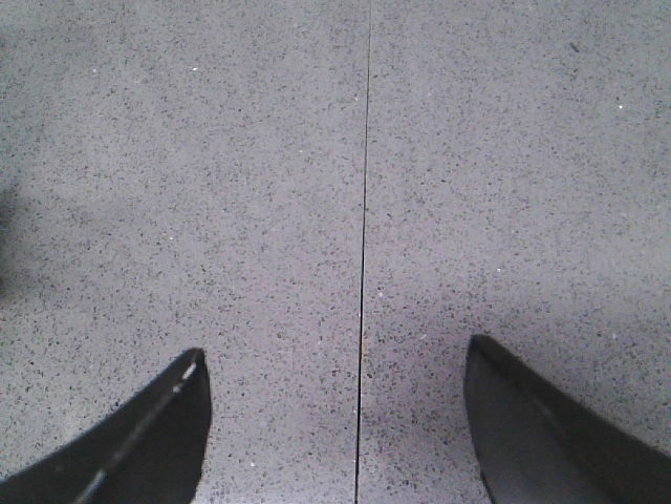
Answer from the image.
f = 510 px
the surface at 474,124 distance from lens (cm) = 41.1
3D distance between the surface at 353,245 and the surface at 650,62 (cm) = 28.1
the surface at 650,62 camera depth (cm) = 41.6
the surface at 431,189 depth value (cm) = 39.3
